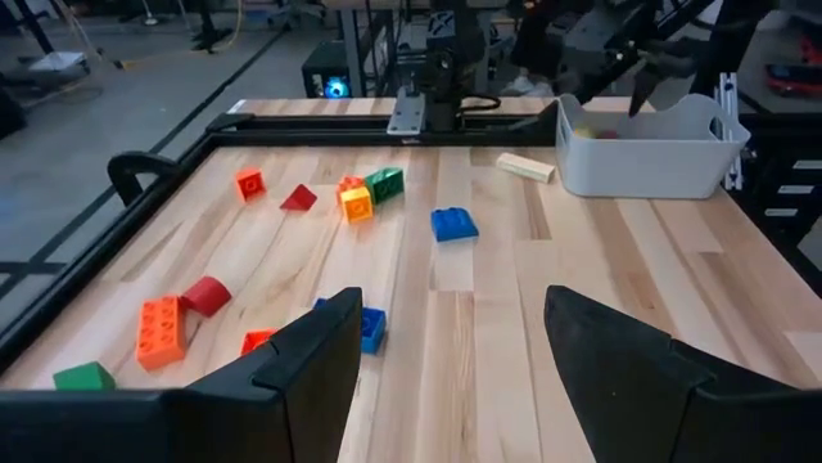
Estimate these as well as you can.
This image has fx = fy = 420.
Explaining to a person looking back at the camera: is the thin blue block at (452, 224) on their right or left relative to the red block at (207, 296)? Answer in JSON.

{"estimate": "left"}

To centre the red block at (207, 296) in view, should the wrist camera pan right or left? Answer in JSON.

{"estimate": "left"}

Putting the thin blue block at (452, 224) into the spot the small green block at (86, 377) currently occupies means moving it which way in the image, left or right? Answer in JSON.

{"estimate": "left"}

